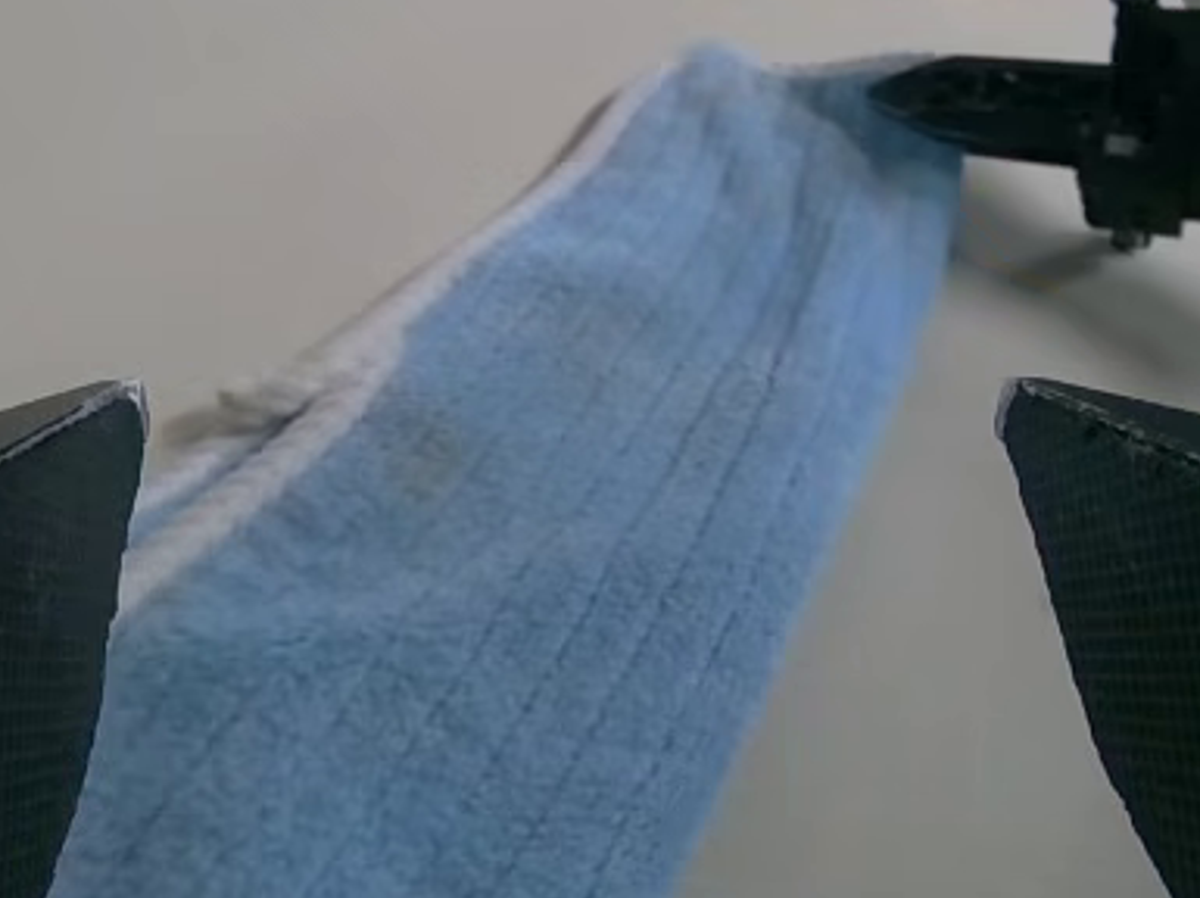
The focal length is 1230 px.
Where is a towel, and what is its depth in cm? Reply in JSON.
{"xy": [465, 593], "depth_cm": 21.6}
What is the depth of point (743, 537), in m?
0.25
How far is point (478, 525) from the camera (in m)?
0.23
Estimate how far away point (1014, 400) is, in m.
0.10
